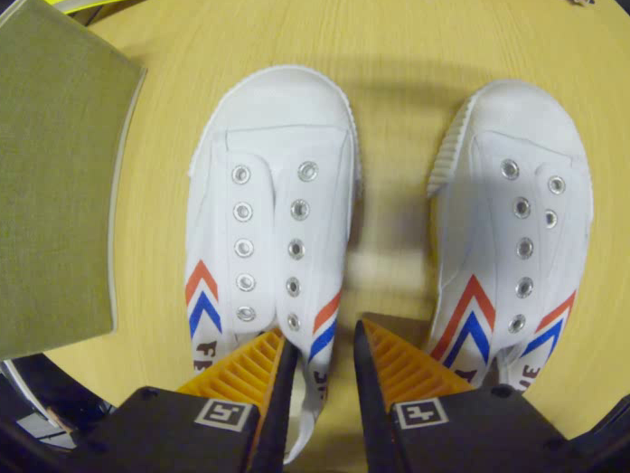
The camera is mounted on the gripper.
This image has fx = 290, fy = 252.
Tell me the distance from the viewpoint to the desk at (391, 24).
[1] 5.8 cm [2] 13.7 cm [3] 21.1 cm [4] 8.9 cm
2
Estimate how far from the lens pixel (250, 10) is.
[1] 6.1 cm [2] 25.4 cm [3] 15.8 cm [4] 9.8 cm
3
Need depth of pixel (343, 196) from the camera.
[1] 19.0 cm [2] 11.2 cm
2
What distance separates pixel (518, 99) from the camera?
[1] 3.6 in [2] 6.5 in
1
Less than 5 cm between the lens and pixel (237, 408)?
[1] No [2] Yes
1
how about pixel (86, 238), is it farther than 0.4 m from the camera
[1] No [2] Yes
1
